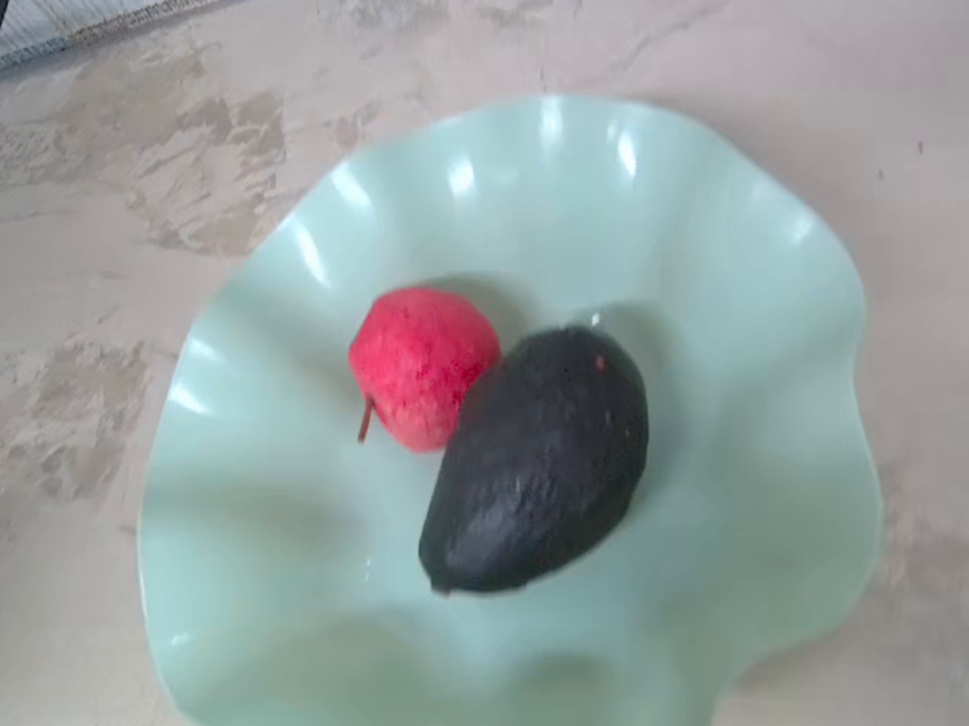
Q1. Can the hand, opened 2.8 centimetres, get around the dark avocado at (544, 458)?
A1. no

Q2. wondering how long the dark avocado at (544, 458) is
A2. 8.1 centimetres

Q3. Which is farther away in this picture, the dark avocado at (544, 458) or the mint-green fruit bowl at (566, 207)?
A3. the mint-green fruit bowl

